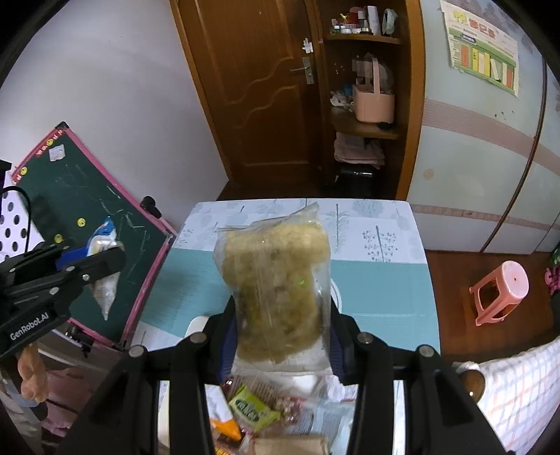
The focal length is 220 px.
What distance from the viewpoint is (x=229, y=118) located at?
4.362 ft

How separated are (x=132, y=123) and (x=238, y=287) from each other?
1.138 m

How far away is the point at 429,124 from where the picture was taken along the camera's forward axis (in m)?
0.567

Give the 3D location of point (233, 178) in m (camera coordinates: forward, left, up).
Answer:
(1.761, 0.405, 0.541)

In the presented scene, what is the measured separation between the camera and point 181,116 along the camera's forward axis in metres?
1.079

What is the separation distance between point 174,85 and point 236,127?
0.567 meters

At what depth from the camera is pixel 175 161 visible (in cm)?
111.9

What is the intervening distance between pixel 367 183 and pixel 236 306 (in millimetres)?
1172

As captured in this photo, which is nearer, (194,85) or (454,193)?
(454,193)

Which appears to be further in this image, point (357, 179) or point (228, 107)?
point (228, 107)

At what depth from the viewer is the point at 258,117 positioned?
4.247 ft

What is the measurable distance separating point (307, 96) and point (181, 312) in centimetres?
133.1

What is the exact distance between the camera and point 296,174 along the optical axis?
5.227 feet

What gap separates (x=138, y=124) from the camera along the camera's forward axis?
0.788 metres

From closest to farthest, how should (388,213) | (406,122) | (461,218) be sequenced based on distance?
(388,213)
(406,122)
(461,218)

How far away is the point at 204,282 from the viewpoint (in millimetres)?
457

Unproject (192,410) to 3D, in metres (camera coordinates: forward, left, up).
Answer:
(0.042, 0.025, -0.047)

